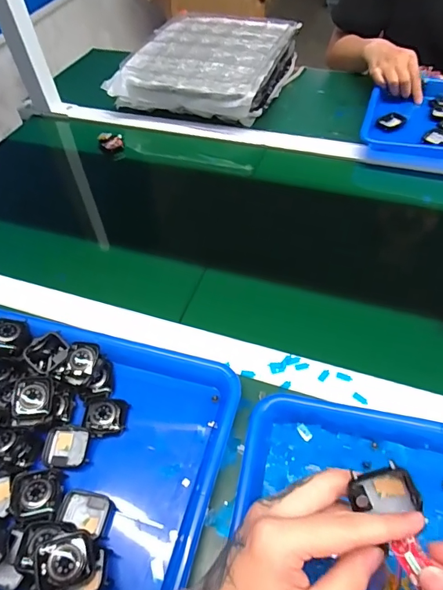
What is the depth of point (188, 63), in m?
0.796
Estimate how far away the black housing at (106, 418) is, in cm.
41.8
